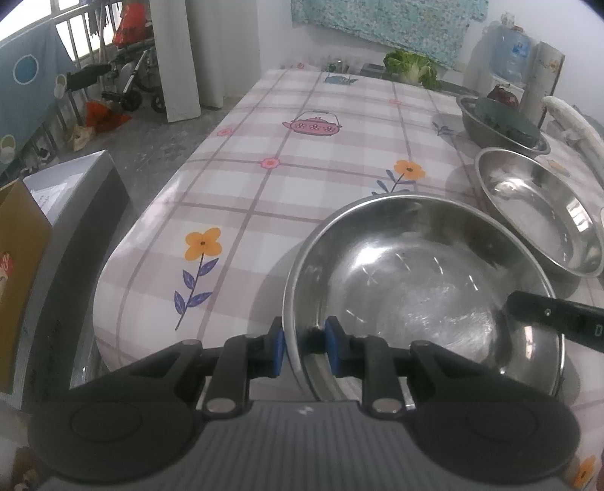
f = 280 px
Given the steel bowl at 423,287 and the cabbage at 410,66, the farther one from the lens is the cabbage.
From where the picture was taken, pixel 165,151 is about 1.187 metres away.
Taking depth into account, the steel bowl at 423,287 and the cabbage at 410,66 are 0.653 metres apart.
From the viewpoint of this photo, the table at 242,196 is 0.249 metres away.
